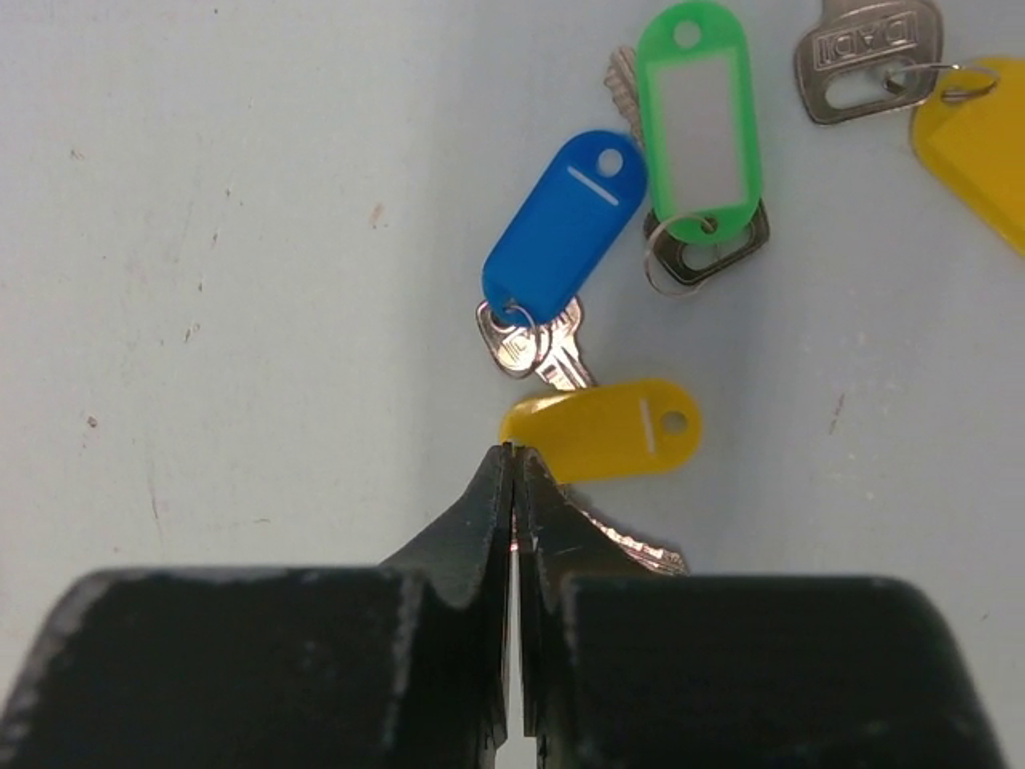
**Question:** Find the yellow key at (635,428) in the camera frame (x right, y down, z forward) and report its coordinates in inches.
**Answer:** 1.1, 0.4, 5.8

